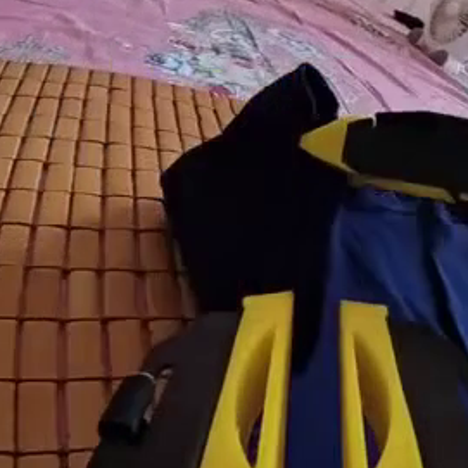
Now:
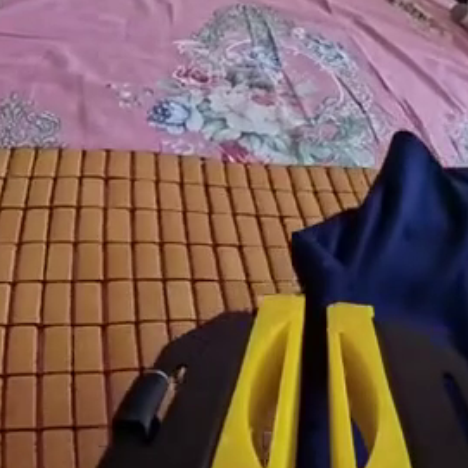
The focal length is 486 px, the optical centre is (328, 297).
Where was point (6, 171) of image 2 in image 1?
[22, 75]
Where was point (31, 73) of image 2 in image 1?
[44, 25]
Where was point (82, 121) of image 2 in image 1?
[89, 56]
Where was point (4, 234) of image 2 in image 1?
[19, 110]
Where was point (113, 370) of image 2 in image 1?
[109, 195]
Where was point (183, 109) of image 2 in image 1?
[175, 61]
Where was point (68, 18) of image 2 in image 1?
out of view
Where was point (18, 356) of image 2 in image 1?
[23, 178]
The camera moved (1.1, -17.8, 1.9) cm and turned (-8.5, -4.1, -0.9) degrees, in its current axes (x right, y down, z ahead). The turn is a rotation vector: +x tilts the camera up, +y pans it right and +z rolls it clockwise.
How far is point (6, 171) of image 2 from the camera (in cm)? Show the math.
In image 1: (22, 75)
Lens distortion: too large to triangulate
Estimated depth ≈ 37.5 cm
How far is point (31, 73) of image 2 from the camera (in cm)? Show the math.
In image 1: (44, 25)
Lens distortion: too large to triangulate
Estimated depth ≈ 46.1 cm
